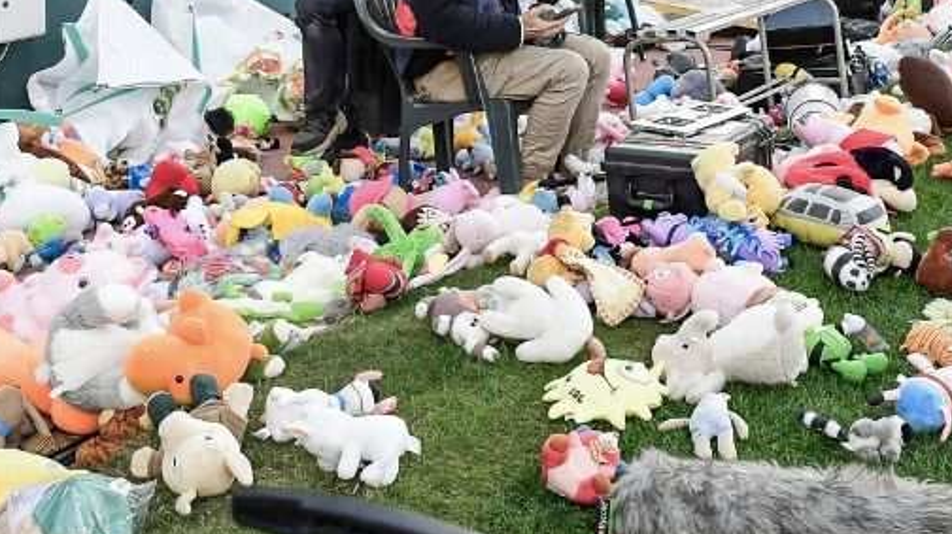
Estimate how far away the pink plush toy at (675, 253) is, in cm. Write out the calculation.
Edge pixels: (629, 268), (715, 249)
True size ≈ 28.9 cm
Size in pixels = √((715 − 629)² + (268 − 249)²) = 88 px
Focal length ≈ 1720 px
Distance from the camera = focal length × true size ÷ size in pixels = 1720 × 28.9 ÷ 88 = 564.9 cm
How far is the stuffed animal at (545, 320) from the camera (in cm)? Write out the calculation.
Edge pixels: (483, 320), (593, 320)
True size ≈ 33.3 cm
Size in pixels = 593 − 483 = 110 px
Distance from the camera = focal length × true size ÷ size in pixels = 1720 × 33.3 ÷ 110 = 520.7 cm
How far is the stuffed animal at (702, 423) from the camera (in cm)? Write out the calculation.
Edge pixels: (666, 431), (726, 393)
True size ≈ 18.7 cm
Size in pixels = √((726 − 666)² + (431 − 393)²) = 71 px
Distance from the camera = focal length × true size ÷ size in pixels = 1720 × 18.7 ÷ 71 = 453.0 cm
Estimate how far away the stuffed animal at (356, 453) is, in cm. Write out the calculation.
Edge pixels: (294, 441), (421, 451)
True size ≈ 33.6 cm
Size in pixels = √((421 − 294)² + (451 − 441)²) = 127 px
Distance from the camera = focal length × true size ÷ size in pixels = 1720 × 33.6 ÷ 127 = 455.1 cm
